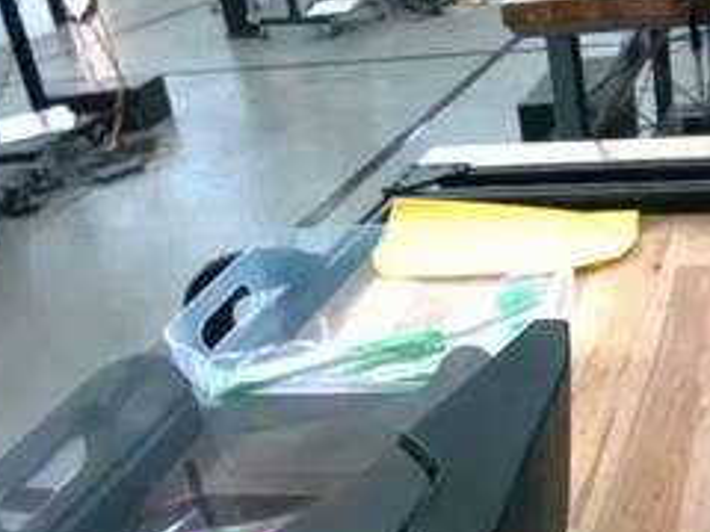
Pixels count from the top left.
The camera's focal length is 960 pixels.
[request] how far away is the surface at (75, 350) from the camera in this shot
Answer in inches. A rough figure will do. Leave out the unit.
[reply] 121
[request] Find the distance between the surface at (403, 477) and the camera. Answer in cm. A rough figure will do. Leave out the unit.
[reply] 7
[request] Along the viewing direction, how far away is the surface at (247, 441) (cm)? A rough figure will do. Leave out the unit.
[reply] 54
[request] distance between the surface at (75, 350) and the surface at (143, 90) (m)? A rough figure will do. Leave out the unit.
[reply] 2.51
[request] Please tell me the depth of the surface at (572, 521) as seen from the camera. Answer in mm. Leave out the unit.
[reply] 444
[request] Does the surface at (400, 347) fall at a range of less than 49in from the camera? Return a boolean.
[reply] True
